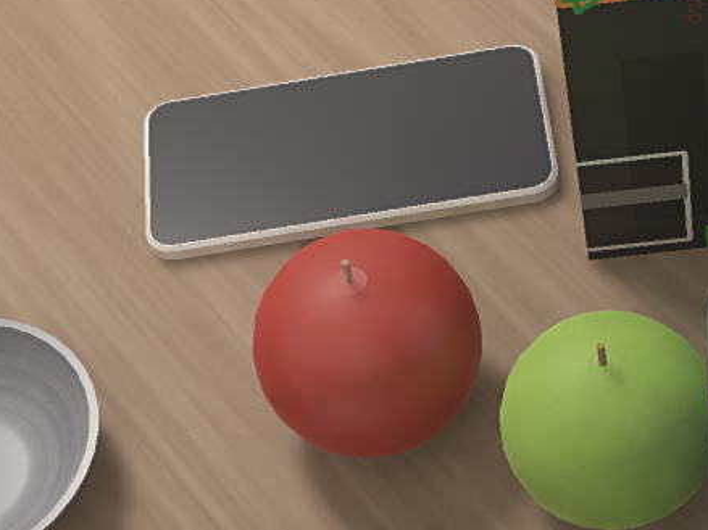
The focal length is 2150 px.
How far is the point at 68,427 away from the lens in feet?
2.49

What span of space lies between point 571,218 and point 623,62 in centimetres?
11.0

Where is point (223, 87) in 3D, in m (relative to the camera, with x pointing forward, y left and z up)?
(0.860, 0.052, 0.071)

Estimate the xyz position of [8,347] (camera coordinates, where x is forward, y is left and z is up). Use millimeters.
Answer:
(775, 124, -29)

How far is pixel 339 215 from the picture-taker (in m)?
0.80

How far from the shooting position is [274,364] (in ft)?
2.32

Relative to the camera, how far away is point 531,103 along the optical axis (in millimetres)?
818

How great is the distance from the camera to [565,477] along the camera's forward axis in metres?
0.67

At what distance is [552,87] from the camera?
0.83 meters

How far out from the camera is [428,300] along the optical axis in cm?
70.1

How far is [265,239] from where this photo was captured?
80.4 centimetres
